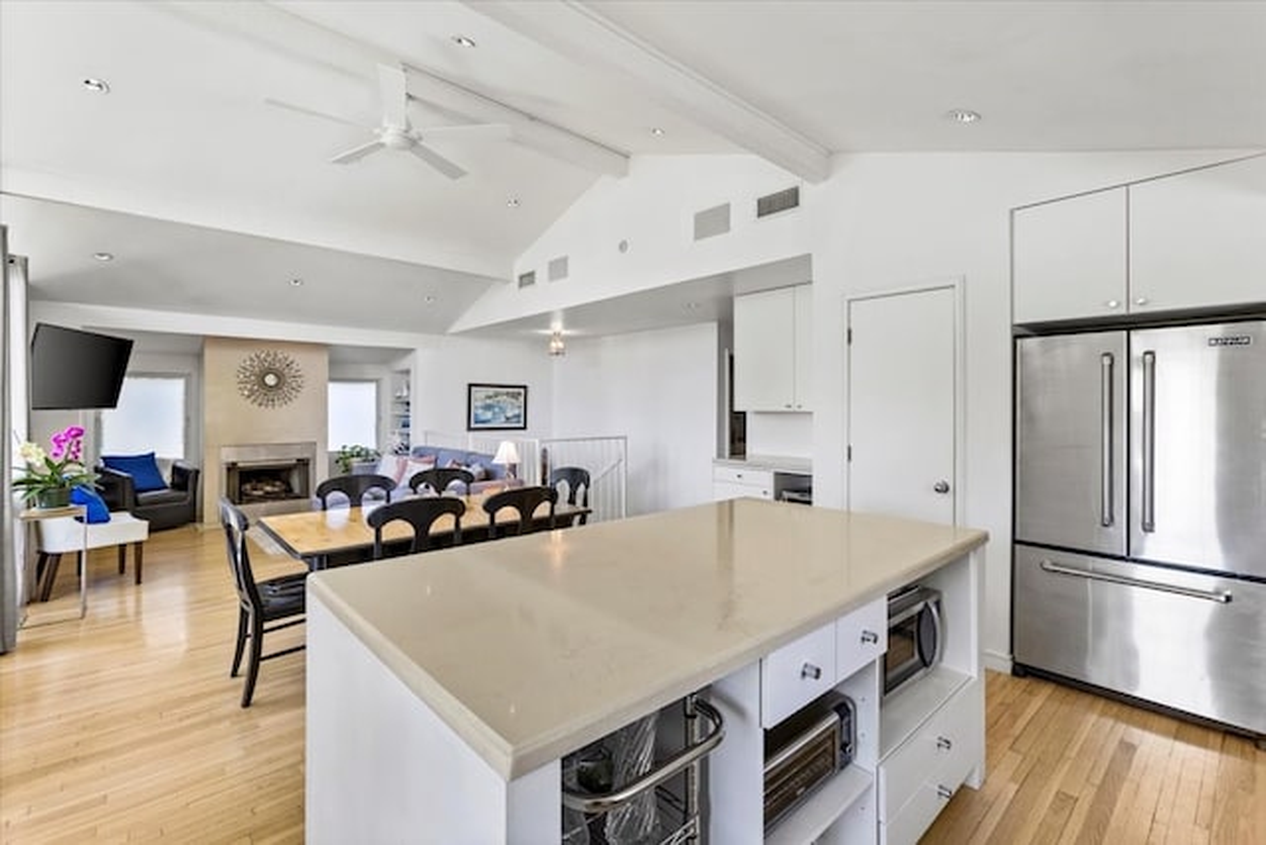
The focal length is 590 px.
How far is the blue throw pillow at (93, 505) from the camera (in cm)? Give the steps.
Edges: (77, 486), (104, 523)
Actual size ≈ 35.6 cm
Size in pixels = sqrt((104 - 77)^2 + (523 - 486)^2) = 46 px
Depth = focal length * actual size / size in pixels = 590 * 35.6 / 46 = 456.6 cm
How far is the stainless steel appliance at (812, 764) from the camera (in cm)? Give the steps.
Edges: (849, 697), (765, 830)
Actual size ≈ 38.1 cm
Size in pixels = sqrt((849 - 765)^2 + (830 - 697)^2) = 157 px
Depth = focal length * actual size / size in pixels = 590 * 38.1 / 157 = 143.2 cm
